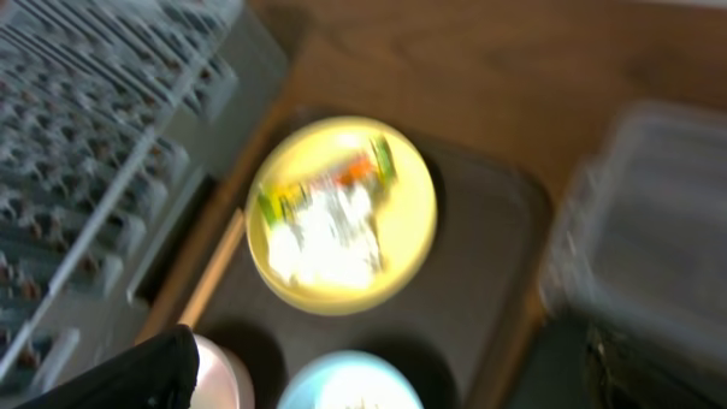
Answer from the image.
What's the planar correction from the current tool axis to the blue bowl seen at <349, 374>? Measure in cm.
2.8 cm left, 18.5 cm down

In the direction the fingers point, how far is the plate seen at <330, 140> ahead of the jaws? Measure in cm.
about 32.2 cm

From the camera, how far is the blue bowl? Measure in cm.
about 32.4 cm

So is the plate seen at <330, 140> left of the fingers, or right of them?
left

